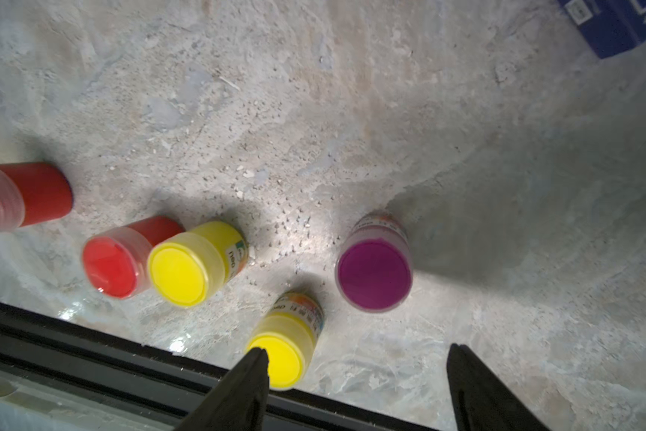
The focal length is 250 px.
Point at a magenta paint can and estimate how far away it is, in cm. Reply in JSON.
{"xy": [373, 269], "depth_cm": 10.4}
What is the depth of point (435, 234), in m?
0.131
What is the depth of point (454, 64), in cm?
11.0
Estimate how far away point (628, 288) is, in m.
0.127
